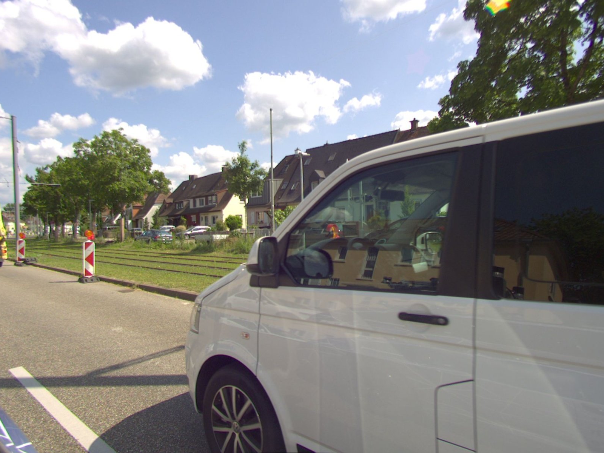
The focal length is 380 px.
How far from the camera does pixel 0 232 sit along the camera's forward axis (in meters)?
16.1

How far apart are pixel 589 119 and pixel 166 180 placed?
132 ft

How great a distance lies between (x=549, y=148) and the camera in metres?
1.33

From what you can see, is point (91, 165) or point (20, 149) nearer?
point (20, 149)

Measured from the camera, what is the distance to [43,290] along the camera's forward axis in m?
9.65

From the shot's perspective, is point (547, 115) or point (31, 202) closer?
point (547, 115)

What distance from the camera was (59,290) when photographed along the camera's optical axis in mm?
9578

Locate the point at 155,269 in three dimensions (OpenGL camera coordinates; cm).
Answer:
(-589, -167, -1496)

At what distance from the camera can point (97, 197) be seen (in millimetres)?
42585

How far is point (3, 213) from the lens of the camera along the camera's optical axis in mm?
16261

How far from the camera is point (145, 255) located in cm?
2366

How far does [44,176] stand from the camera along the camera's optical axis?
2253 inches

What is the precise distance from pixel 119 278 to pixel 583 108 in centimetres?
1213

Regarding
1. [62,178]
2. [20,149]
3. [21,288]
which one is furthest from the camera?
[62,178]

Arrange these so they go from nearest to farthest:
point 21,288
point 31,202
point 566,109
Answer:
1. point 566,109
2. point 21,288
3. point 31,202

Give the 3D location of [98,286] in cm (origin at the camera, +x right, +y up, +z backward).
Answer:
(-562, -161, -1022)

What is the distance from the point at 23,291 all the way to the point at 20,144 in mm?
18763

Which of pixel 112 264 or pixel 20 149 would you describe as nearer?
pixel 112 264

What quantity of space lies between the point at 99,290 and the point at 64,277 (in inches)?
151

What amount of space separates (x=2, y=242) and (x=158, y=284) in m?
10.9

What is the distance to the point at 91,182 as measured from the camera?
46.1 metres

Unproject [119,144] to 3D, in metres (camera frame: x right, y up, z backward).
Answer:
(-17.93, 7.76, -36.30)

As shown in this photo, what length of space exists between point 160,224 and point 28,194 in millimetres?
27147
